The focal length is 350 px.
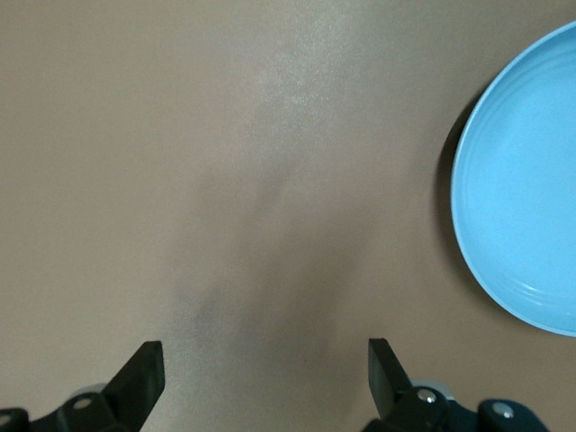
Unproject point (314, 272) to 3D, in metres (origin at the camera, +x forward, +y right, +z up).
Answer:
(0.244, 0.017, -0.038)

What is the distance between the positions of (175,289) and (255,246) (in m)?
0.07

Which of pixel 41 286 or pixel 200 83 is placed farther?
pixel 41 286

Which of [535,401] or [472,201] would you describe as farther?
[535,401]

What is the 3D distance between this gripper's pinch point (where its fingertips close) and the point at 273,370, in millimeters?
106

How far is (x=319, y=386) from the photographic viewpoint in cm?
25.7

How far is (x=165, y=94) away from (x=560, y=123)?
0.26 metres

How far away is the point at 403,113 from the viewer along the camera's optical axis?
0.749ft

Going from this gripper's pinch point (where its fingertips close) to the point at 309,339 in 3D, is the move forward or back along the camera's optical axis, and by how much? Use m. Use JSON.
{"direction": "forward", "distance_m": 0.088}

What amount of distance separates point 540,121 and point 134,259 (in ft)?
0.95

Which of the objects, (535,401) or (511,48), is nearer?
(511,48)

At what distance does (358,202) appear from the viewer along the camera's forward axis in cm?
23.7

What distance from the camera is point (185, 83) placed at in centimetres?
22.7

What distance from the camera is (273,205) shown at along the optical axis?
23.8cm

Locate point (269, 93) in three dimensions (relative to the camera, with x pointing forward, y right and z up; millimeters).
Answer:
(227, -13, 81)

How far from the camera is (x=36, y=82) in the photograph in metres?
0.23

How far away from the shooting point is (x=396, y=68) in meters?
0.22

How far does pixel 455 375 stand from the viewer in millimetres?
255

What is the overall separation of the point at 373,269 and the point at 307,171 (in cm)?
8.2

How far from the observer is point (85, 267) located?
245 millimetres

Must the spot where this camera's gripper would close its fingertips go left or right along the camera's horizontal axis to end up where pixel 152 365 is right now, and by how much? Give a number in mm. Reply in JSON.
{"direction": "left", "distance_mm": 43}

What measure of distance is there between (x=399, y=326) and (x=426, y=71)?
17.5 centimetres

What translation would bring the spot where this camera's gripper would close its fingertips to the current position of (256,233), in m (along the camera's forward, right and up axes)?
(0.077, -0.012, 0.049)

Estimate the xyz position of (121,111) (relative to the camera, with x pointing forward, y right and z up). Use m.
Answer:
(0.229, -0.112, 0.071)
